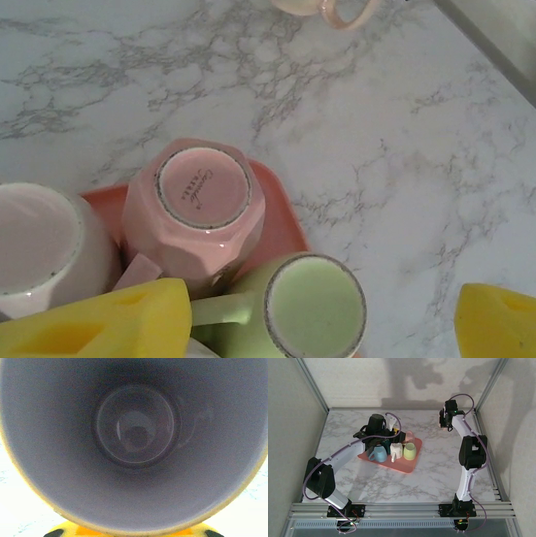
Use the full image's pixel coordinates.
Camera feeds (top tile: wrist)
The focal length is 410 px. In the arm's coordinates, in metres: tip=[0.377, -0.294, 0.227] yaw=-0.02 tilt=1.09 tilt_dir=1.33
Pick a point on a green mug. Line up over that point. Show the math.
Green mug: pixel (301, 318)
Where the gripper would land: (227, 355)
Offset right in the picture ~ 0.033 m
Offset up in the picture ~ 0.019 m
Picture right, in the arm's axes = (cos(yaw), sin(yaw)) = (cos(-0.02), sin(-0.02)) = (1.000, -0.020)
Picture up, in the arm's axes = (-sin(yaw), cos(yaw)) = (0.020, 1.000)
Move = offset right * picture right + offset up * picture up = 0.033 * (1.000, -0.020) + 0.019 * (0.020, 1.000) = (0.033, 0.018) m
Target = tip + move = (0.377, -0.294) + (0.033, 0.018) = (0.410, -0.276) m
Length of the move = sqrt(0.033**2 + 0.018**2) = 0.038 m
Already lined up (within 0.02 m)? 0.038 >= 0.02, so no
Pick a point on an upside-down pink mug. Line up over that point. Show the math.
Upside-down pink mug: pixel (203, 204)
Where the gripper would land: (227, 355)
Offset right in the picture ~ -0.024 m
Offset up in the picture ~ 0.066 m
Picture right, in the arm's axes = (cos(yaw), sin(yaw)) = (cos(-0.02), sin(-0.02)) = (1.000, -0.020)
Picture up, in the arm's axes = (-sin(yaw), cos(yaw)) = (0.020, 1.000)
Move = offset right * picture right + offset up * picture up = -0.024 * (1.000, -0.020) + 0.066 * (0.020, 1.000) = (-0.023, 0.066) m
Target = tip + move = (0.377, -0.294) + (-0.023, 0.066) = (0.354, -0.228) m
Length of the move = sqrt((-0.023)**2 + 0.066**2) = 0.070 m
Already lined up (within 0.02 m)? 0.070 >= 0.02, so no
